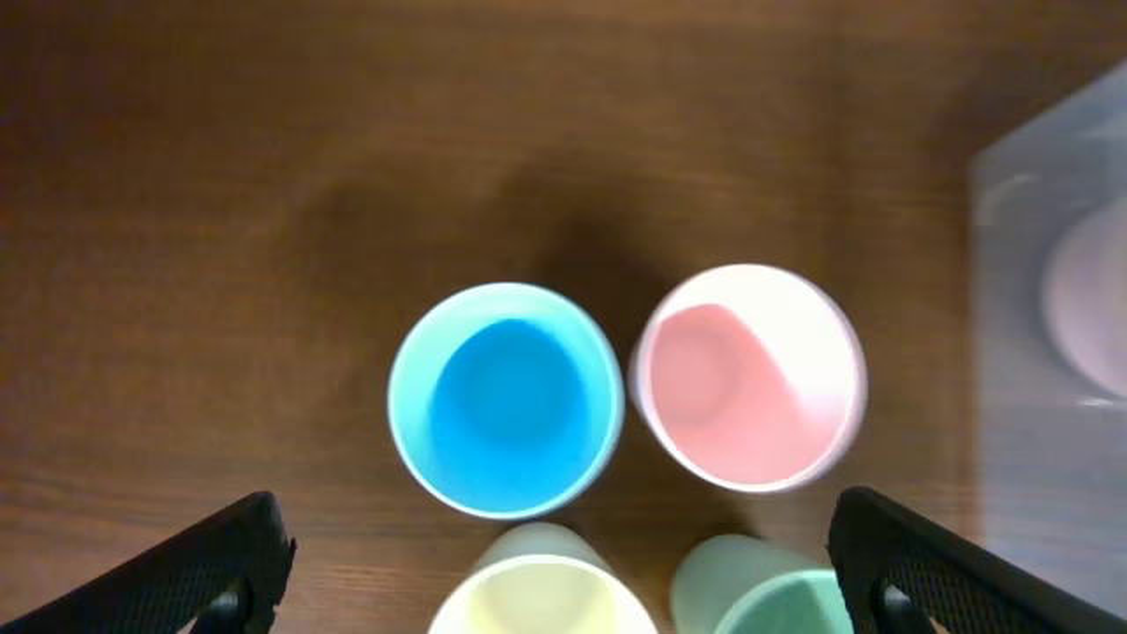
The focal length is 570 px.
[request] From the camera's view, can you rule out the blue cup seen at (x=506, y=377) being to the right of the pink cup seen at (x=749, y=390)?
[reply] Yes
[request] If the hand sits mid-frame, which side of it, right or left, has more room to spare because of the teal cup seen at (x=749, y=587)?
[reply] Left
[request] With a gradient filter shading the lower part of the frame, which of the teal cup seen at (x=749, y=587) or the pink cup seen at (x=749, y=390) receives heavier shading?
[reply] The teal cup
[request] Which direction should a lid resting on the blue cup seen at (x=506, y=377) be shifted in the image to cover the teal cup seen at (x=749, y=587) instead, right or left?
[reply] Right
[request] With pixel rows counted downward from the top edge, which has the larger row number, the pink cup seen at (x=749, y=390) or the teal cup seen at (x=749, y=587)?
[reply] The teal cup
